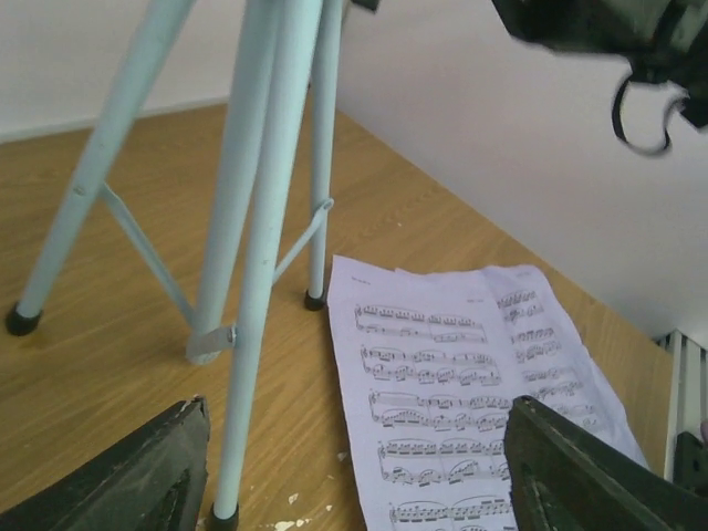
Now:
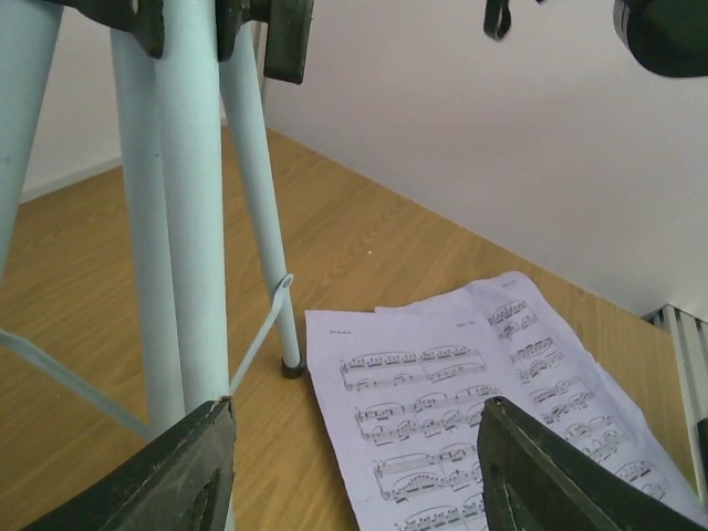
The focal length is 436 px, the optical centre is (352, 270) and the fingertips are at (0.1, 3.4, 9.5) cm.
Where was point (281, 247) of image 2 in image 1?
[329, 177]
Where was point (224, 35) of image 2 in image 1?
out of view
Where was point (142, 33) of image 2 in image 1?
out of view
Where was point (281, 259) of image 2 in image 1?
[326, 186]
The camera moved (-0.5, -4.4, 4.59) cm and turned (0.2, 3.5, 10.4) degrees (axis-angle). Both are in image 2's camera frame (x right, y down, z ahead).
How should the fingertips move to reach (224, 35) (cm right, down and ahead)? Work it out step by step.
Match in image 1: out of view, so can't triangulate
Depth ≈ 9.6 cm
Right of the camera = (x - centre x) · depth / focal length = (224 - 352) · 9.6 / 436 = -2.8 cm
Down from the camera = (y - centre y) · depth / focal length = (35 - 270) · 9.6 / 436 = -5.2 cm
Offset = (right, down, depth) - fingertips = (-2.8, -5.2, 9.6) - (0.1, 3.4, 9.5) = (-2.9, -8.6, 0.1) cm
Is that point where the fingertips would close? no
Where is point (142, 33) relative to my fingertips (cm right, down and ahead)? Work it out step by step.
Match in image 1: out of view, so can't triangulate
Depth ≈ 8.6 cm
Right of the camera = (x - centre x) · depth / focal length = (142 - 352) · 8.6 / 436 = -4.1 cm
Down from the camera = (y - centre y) · depth / focal length = (33 - 270) · 8.6 / 436 = -4.7 cm
Offset = (right, down, depth) - fingertips = (-4.1, -4.7, 8.6) - (0.1, 3.4, 9.5) = (-4.2, -8.1, -0.9) cm
Is that point where the fingertips would close? no
